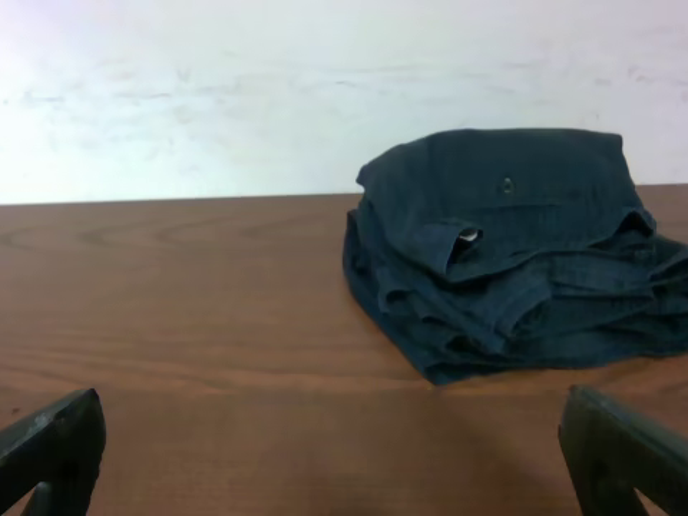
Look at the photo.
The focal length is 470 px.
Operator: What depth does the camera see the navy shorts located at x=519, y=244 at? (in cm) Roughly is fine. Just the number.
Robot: 36
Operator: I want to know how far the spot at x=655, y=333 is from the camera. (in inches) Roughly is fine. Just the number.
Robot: 13
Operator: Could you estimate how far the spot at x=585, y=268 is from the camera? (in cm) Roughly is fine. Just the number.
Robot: 33
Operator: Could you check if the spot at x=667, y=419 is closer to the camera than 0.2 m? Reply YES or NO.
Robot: NO
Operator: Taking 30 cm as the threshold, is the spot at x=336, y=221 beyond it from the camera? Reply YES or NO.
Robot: YES
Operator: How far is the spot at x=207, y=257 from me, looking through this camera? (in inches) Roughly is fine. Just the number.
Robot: 19
